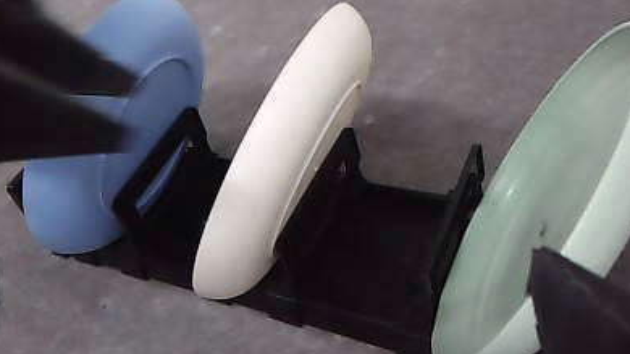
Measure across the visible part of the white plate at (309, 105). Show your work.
Actual size ~ 18.1 cm
Opposite edges: (206, 296), (359, 15)
Size in pixels = sqrt((359 - 206)**2 + (296 - 15)**2) = 320 px
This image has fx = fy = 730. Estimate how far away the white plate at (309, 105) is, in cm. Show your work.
Depth = focal length * actual size / size in pixels = 730 * 18.1 / 320 = 41.3 cm
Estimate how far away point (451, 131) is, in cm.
57.4
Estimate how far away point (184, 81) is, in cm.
54.5
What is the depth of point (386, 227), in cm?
51.1
